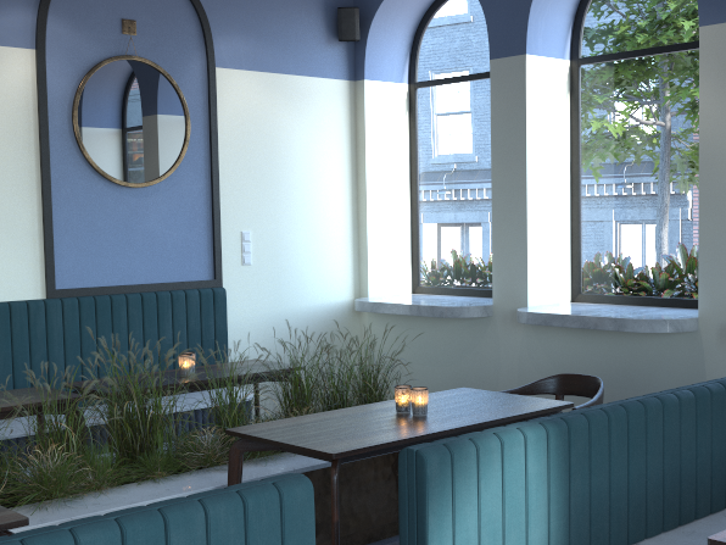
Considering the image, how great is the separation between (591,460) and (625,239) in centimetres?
390

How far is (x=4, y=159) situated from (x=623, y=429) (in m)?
4.42

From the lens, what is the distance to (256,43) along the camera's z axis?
25.7ft

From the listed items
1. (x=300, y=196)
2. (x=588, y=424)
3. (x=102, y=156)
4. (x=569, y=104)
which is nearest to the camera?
(x=588, y=424)

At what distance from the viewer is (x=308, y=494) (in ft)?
9.06

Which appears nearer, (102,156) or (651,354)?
(651,354)

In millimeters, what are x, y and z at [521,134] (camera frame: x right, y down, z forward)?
(1065, -921, 7227)

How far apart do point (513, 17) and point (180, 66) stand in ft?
7.44

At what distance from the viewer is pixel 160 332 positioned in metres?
7.27

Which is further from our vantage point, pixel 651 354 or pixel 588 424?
pixel 651 354

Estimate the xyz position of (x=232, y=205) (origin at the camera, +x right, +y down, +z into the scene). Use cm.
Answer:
(-93, -47, 773)

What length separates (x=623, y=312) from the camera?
6672mm

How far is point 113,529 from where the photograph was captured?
2405 mm

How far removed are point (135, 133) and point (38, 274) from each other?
1.14 meters

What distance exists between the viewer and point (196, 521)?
2540mm

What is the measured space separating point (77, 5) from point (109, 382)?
300 centimetres

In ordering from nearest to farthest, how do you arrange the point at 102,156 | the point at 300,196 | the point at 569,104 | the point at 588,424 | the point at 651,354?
the point at 588,424 < the point at 651,354 < the point at 102,156 < the point at 569,104 < the point at 300,196

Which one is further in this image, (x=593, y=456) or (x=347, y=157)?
(x=347, y=157)

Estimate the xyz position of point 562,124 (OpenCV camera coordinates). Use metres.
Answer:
(1.38, -1.02, 7.45)

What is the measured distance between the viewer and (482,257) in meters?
8.21

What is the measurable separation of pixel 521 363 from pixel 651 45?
7.43ft

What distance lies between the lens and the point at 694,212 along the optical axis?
6.83m

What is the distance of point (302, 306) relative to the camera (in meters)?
8.17
